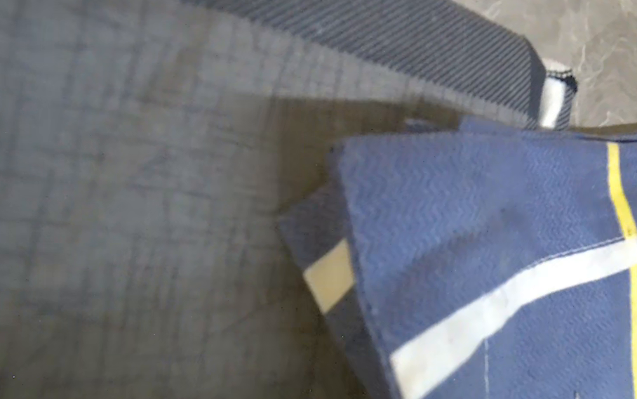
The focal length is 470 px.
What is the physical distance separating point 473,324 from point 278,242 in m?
0.043

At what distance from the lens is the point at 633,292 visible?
0.124 m

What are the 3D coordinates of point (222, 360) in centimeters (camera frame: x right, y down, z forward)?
(-1.6, 2.8, 9.3)

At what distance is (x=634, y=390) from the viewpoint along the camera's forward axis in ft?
0.390

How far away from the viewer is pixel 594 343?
0.374 ft

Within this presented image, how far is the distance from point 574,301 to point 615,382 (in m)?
0.029

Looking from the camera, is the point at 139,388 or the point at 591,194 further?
the point at 591,194

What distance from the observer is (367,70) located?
0.103 meters

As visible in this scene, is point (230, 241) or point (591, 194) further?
point (591, 194)

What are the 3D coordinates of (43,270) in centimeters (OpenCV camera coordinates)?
(-3.9, 1.1, 8.7)

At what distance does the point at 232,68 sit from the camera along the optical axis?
0.313 feet

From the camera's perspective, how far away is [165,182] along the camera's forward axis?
0.092 metres

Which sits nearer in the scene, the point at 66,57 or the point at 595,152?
the point at 66,57

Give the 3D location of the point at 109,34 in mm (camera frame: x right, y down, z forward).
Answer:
(-30, -24, 90)

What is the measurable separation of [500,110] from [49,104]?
8.9cm

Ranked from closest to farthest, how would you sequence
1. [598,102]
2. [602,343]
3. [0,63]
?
[0,63]
[602,343]
[598,102]

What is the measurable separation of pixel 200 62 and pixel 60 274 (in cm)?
3.9

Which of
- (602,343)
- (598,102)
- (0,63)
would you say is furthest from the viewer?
(598,102)

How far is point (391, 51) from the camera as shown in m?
0.105

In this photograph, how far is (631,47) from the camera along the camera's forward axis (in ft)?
0.525

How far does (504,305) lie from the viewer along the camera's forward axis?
10.1 centimetres

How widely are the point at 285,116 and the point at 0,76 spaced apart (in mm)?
40
